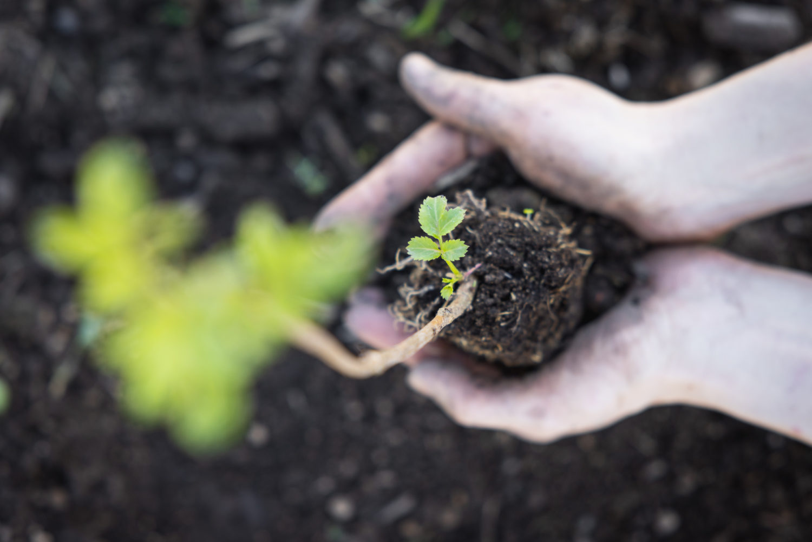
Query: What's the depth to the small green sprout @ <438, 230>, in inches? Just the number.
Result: 8.8
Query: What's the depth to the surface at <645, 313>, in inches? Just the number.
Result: 12.3
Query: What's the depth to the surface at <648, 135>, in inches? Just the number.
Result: 12.0
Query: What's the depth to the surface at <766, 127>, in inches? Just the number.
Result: 11.6
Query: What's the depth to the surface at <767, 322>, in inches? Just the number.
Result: 12.2
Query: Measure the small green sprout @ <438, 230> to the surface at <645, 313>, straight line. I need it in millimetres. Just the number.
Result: 139
